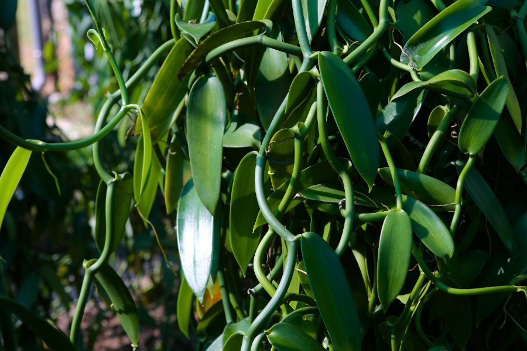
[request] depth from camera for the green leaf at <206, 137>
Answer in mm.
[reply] Approx. 871 millimetres
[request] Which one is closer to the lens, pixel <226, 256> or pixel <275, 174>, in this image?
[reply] Pixel <275, 174>
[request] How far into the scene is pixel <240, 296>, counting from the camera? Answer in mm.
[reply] Approx. 1010 millimetres
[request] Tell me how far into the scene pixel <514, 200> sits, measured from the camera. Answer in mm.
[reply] Approx. 926 millimetres
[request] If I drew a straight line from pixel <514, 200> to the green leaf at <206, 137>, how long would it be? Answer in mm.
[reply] Approx. 362 millimetres
